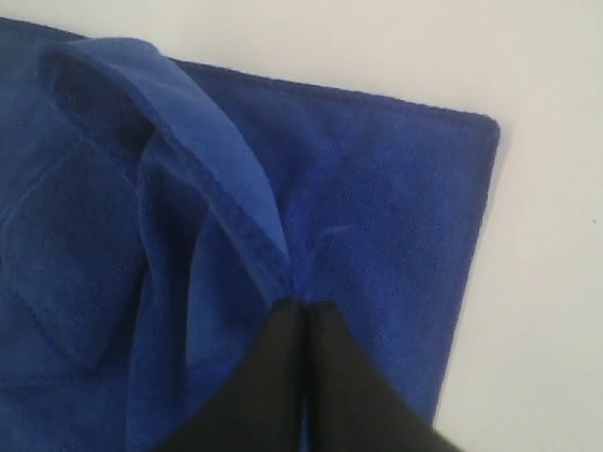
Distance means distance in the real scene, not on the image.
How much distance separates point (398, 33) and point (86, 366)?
0.201 meters

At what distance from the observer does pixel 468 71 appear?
0.225 meters

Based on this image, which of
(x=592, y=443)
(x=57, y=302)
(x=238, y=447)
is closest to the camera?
(x=238, y=447)

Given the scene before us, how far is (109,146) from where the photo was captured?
9.30 inches

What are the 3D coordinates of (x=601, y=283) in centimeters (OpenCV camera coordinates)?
(11.5, 2.2, 20.7)

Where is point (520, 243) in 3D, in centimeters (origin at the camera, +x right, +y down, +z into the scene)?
(8.8, 0.7, 21.4)

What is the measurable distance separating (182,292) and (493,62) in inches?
6.48

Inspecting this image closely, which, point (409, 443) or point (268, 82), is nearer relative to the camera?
point (409, 443)

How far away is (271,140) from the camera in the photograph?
23.8 cm

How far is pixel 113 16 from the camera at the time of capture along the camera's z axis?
26.2 cm

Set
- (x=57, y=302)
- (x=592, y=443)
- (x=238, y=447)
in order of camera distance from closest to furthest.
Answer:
(x=238, y=447)
(x=592, y=443)
(x=57, y=302)

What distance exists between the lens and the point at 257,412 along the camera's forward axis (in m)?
0.075

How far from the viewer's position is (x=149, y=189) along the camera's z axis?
8.93 inches

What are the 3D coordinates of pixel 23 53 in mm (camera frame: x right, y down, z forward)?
(-143, -89, 271)

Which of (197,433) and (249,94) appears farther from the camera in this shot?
(249,94)

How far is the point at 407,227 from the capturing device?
0.222 metres

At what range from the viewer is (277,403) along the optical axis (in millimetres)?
78

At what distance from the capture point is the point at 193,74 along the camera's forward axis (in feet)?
0.817

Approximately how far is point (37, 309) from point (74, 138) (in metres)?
0.081

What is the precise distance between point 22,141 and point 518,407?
9.98 inches

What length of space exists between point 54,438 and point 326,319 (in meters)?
0.190

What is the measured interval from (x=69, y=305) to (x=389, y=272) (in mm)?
141
